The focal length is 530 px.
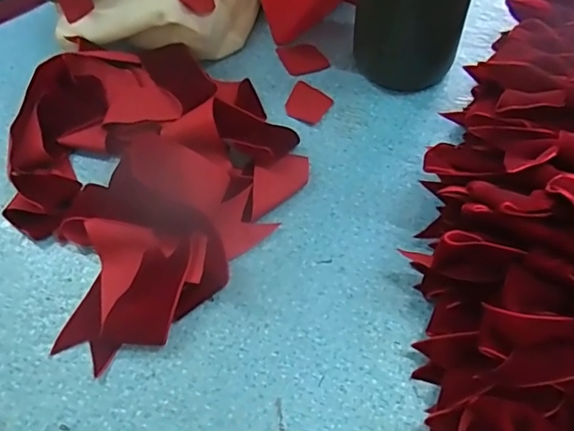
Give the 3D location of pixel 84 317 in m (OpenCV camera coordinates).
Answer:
(-0.129, 0.065, 0.339)

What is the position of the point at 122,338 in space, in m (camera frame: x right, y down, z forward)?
(-0.098, 0.074, 0.317)

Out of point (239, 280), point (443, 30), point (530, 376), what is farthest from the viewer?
point (443, 30)

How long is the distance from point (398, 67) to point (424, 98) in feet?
0.109

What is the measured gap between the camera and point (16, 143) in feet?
1.244

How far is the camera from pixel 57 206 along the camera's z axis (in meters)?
0.366

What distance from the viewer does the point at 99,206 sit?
1.204 ft

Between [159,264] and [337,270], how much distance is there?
11.5 centimetres

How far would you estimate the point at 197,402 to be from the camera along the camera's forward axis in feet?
1.012

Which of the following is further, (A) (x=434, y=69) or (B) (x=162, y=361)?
(A) (x=434, y=69)

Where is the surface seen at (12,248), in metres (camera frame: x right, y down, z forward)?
(-0.191, 0.023, 0.369)

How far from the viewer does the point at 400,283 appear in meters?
0.341

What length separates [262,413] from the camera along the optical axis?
30.4 cm

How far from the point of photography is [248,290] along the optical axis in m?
0.344

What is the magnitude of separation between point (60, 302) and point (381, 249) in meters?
0.213

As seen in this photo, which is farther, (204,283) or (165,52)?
(165,52)

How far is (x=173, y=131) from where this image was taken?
0.365 m

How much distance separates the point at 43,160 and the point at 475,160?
304mm

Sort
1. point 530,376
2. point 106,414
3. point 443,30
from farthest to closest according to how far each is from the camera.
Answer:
point 443,30
point 106,414
point 530,376

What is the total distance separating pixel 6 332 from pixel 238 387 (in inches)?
6.03

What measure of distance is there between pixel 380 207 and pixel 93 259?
20.1 cm

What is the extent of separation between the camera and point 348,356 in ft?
1.045

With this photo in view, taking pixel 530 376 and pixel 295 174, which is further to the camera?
pixel 295 174
